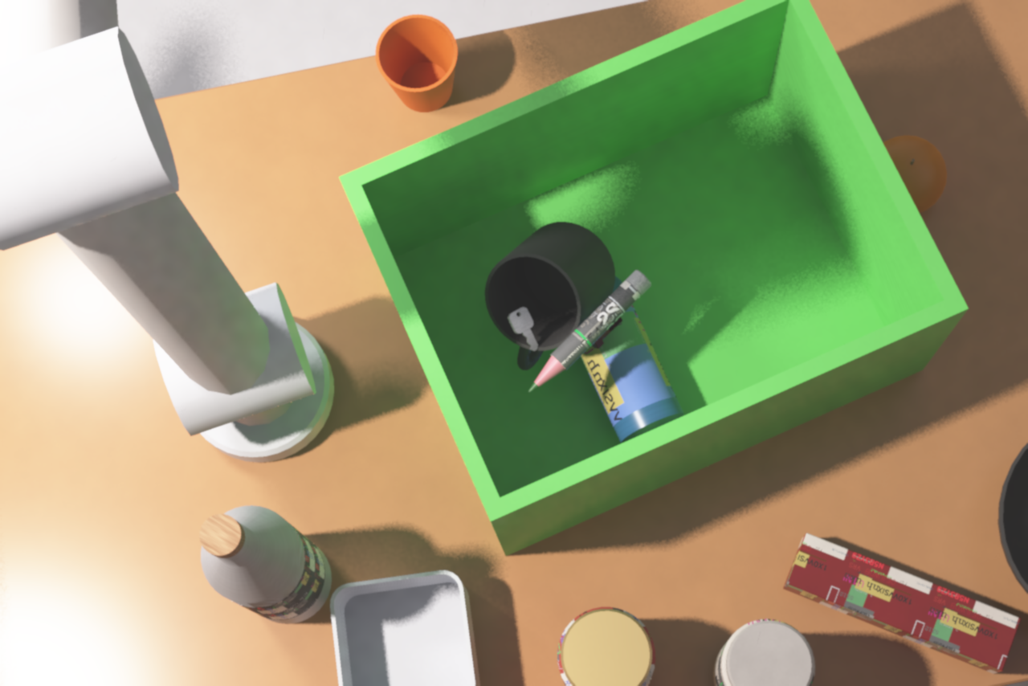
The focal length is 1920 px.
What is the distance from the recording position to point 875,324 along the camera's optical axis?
169.4 cm

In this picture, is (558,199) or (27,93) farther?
(558,199)

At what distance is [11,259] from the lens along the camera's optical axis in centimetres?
174.9

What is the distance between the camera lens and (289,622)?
1647mm

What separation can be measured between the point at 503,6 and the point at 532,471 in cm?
96.2

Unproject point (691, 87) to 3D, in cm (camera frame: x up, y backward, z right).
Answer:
(21.7, -163.9, 15.2)

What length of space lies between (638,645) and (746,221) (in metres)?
0.418

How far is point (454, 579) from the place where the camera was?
1.600 metres

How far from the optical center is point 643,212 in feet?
5.667

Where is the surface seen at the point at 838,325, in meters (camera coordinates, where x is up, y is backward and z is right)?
(0.015, -1.695, 0.286)

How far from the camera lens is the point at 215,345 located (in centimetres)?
141.3

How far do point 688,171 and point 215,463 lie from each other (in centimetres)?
49.7

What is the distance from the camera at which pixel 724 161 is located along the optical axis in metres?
1.734

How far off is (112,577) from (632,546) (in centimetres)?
45.4

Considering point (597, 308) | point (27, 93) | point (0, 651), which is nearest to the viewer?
point (27, 93)

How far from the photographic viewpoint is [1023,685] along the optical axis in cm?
224.6

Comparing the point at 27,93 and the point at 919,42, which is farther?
the point at 919,42
